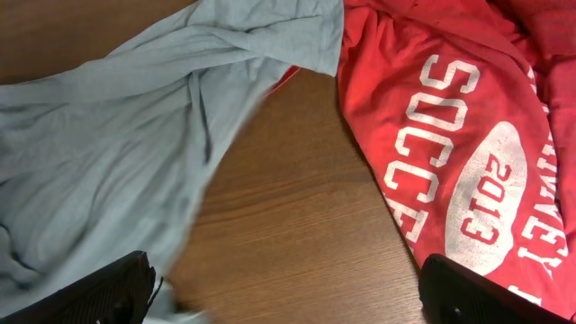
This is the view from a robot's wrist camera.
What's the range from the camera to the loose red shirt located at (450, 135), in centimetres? About 26 cm from the camera.
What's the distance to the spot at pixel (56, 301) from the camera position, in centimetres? I'd estimate 6 cm.
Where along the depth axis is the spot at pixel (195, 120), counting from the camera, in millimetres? Its depth is about 319 mm.
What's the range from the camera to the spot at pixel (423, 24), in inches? Depth: 11 in.
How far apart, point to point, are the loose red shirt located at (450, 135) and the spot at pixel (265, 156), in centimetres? 18 cm or so.
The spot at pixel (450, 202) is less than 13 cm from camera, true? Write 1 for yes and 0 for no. 0
